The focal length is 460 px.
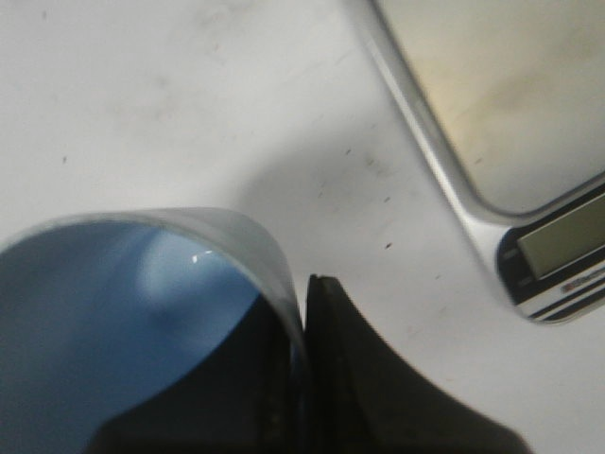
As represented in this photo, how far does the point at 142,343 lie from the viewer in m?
0.17

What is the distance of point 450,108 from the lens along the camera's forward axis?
0.19 metres

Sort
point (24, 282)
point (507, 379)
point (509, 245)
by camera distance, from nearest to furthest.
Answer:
point (24, 282) → point (509, 245) → point (507, 379)

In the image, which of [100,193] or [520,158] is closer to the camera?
[520,158]

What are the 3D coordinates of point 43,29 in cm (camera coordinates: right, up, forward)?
(-13.0, 8.9, 23.5)

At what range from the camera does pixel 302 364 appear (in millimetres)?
95

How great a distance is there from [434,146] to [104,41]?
6.64 inches

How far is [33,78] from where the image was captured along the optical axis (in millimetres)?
237

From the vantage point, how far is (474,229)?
0.680ft

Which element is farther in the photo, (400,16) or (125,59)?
(125,59)

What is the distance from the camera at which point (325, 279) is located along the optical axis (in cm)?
12.2

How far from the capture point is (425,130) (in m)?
0.19

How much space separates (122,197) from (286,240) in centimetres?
8.7

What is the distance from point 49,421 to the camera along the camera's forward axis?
12.3cm

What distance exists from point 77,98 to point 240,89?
0.08 m

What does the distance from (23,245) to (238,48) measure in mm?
139

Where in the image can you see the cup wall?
[256,255]

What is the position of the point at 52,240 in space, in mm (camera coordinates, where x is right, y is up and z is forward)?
(-77, -11, 143)
